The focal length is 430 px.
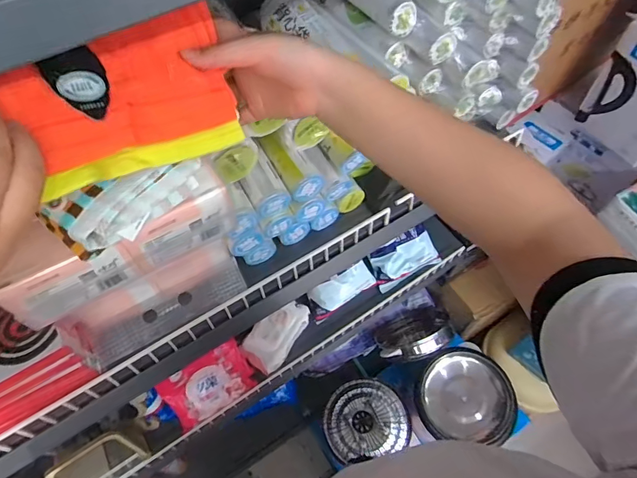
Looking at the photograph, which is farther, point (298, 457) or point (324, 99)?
point (298, 457)

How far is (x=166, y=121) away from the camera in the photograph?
32.6cm

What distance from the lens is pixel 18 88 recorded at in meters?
0.264

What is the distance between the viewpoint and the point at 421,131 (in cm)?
35.2

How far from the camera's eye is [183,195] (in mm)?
391

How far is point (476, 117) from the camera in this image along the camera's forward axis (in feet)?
2.563

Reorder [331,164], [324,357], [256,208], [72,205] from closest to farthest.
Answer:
[72,205]
[256,208]
[331,164]
[324,357]

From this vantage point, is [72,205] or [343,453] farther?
[343,453]

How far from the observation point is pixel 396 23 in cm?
57.9

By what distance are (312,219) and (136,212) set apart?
31.3 cm

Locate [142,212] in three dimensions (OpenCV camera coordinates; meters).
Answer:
(-0.150, -0.022, 0.369)

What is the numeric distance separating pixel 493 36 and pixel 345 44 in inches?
9.56

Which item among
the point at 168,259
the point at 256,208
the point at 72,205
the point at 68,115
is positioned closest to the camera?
the point at 68,115

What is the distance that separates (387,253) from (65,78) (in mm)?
820

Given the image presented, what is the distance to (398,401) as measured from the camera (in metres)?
1.088

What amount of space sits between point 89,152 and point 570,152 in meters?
1.028

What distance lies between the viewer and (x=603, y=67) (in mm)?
815

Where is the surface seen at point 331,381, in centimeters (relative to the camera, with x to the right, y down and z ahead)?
(3.9, 41.9, 127.3)

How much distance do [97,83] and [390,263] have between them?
803 mm

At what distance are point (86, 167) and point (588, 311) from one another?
347 millimetres

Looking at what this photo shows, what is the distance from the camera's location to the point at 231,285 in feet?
2.000

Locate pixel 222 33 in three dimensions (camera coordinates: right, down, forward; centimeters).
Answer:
(-8.1, -17.3, 36.7)

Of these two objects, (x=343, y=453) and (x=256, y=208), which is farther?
(x=343, y=453)
